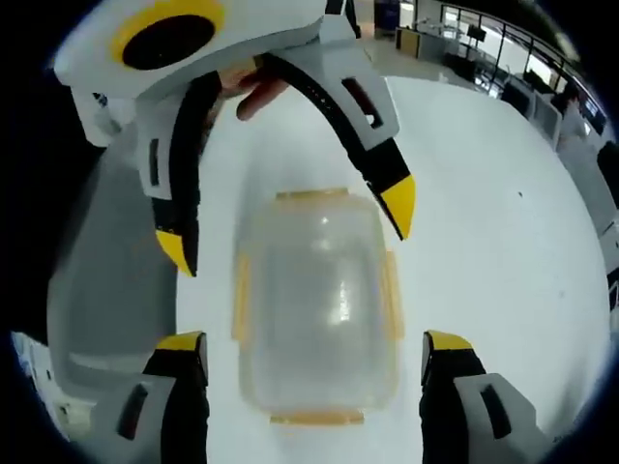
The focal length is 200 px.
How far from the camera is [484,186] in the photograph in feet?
0.790

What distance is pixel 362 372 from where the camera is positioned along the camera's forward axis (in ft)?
0.535

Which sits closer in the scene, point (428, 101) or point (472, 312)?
point (472, 312)

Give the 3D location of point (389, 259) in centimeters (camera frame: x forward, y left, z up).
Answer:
(21.1, -8.3, -2.3)

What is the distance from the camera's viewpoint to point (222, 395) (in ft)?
0.524

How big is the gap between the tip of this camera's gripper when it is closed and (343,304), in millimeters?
72

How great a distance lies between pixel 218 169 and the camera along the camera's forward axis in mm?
310

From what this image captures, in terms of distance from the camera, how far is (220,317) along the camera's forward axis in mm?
202

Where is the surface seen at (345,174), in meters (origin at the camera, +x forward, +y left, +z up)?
(0.270, -0.046, 0.087)

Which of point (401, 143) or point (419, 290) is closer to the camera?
point (419, 290)

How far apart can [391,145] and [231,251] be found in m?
0.213

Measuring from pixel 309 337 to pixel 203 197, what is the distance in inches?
9.97

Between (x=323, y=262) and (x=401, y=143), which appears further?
(x=401, y=143)

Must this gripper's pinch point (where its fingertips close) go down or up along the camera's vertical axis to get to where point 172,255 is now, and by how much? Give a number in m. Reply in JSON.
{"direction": "up", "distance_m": 0.043}

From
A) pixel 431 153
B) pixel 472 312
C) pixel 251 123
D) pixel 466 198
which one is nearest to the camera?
pixel 472 312

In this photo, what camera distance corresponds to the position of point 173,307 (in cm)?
23.4

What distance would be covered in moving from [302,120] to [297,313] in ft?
1.102

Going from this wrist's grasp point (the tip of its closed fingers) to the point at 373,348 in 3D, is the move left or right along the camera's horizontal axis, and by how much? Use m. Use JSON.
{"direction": "right", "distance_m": 0.048}

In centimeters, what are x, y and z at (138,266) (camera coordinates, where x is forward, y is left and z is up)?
(20.5, 23.9, -3.9)

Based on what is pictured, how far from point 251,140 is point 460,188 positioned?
14.20 inches

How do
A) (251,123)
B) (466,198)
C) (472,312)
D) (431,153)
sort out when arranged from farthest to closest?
(251,123) → (431,153) → (466,198) → (472,312)

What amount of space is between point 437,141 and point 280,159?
28.3 centimetres

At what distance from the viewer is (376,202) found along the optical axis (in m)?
0.244

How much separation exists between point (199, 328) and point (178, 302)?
1.95 inches

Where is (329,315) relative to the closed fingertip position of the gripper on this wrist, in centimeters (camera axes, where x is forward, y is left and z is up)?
(6.5, -0.5, -2.2)

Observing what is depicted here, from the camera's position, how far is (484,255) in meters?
0.194

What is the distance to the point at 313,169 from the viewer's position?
28.0cm
